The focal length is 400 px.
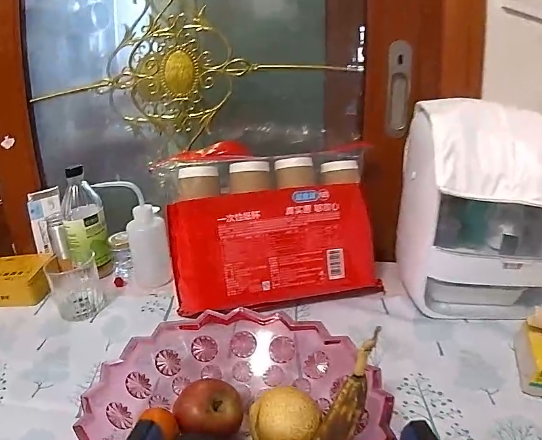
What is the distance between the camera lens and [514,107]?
1.511ft

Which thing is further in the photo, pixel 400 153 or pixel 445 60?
pixel 400 153

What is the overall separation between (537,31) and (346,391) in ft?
2.135

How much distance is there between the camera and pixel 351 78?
627 millimetres

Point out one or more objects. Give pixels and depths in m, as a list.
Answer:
- red package (274, 255): 0.529 m

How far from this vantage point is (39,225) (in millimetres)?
682

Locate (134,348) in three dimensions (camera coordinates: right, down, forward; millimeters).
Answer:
(-142, 127, 382)

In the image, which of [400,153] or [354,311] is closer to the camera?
[354,311]

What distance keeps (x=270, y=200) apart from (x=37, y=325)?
1.310 ft

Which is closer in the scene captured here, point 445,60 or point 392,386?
point 392,386

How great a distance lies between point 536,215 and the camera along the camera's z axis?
46.2 centimetres

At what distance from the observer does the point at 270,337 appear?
42.1 cm

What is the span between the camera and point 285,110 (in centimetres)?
65.9

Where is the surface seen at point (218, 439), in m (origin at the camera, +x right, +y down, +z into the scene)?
(-0.044, 0.175, 0.287)

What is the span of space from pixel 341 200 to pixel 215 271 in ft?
0.644

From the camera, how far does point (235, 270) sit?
520 millimetres

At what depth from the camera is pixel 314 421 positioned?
0.296 metres

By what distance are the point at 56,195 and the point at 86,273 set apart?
0.254m
